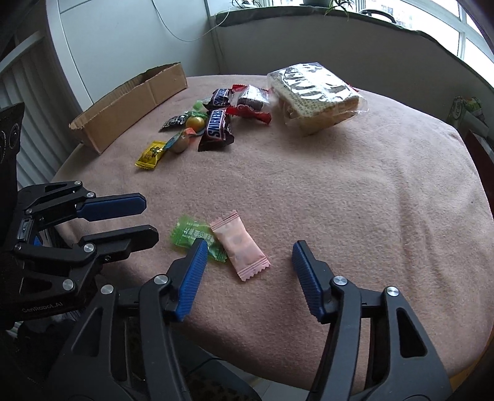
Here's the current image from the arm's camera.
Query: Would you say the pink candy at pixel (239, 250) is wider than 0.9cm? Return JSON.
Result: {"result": true}
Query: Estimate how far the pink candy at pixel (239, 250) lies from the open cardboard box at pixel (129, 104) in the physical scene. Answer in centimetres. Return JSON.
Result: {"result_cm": 31.6}
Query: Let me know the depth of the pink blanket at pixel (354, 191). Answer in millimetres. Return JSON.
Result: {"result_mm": 145}
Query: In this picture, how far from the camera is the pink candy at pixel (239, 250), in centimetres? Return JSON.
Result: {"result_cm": 12.4}
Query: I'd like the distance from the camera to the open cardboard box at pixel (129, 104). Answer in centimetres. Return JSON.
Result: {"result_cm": 26.2}
